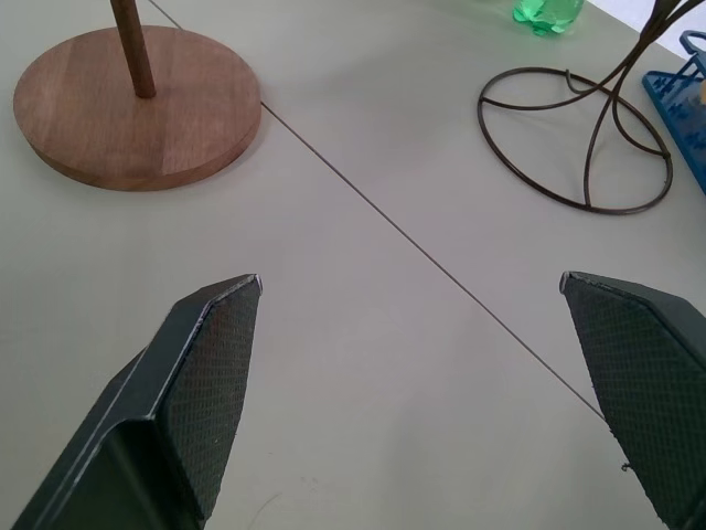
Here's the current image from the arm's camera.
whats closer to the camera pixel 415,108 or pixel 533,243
pixel 533,243
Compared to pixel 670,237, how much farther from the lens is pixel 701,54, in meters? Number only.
0.060
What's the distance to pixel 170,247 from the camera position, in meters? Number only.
0.233
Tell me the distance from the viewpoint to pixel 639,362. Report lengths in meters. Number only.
0.073
